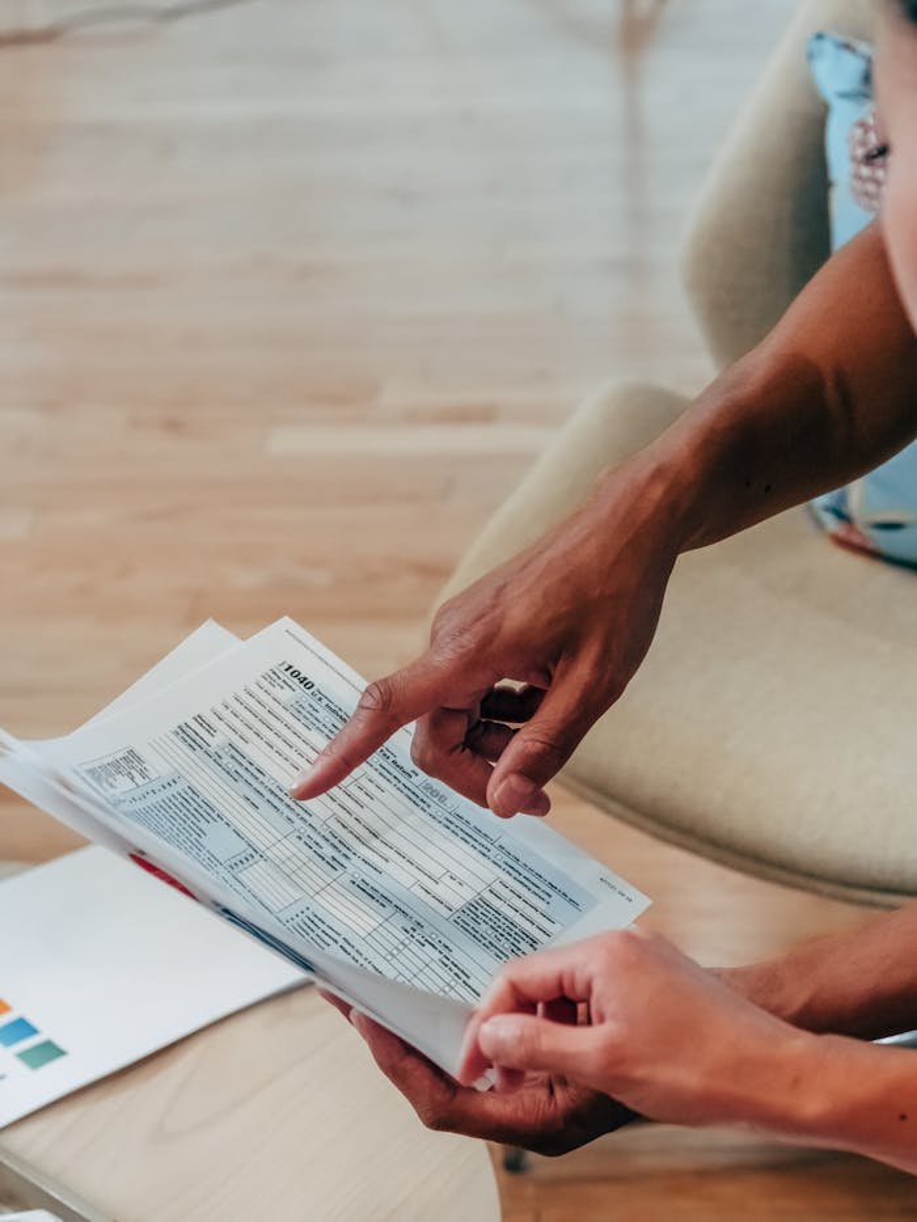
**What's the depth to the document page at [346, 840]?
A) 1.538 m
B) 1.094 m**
B

